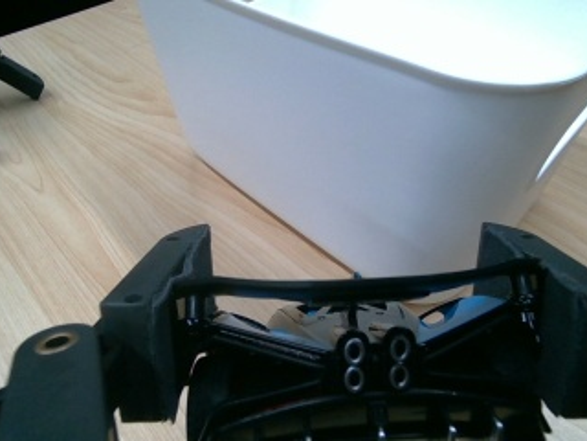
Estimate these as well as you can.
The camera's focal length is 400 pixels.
closest to lens, the point at (120, 315) or the point at (325, 247): The point at (120, 315)
front-most of the point at (143, 43), the point at (584, 337): The point at (584, 337)
camera range to the point at (222, 230): 28 centimetres
lens-to-point at (290, 256) distance: 26 centimetres
the point at (487, 381) z-depth: 7 centimetres
distance between the point at (222, 230) and the point at (143, 43): 32 centimetres
